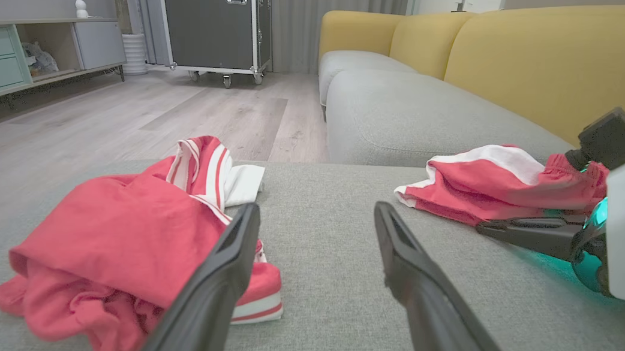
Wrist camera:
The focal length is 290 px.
* **sensor-to-point (119,29) distance:** 7.7 feet
* **range to point (116,90):** 7.4 feet
* **camera depth of point (405,0):** 10.4 feet
* **point (81,121) camera depth:** 5.2 feet
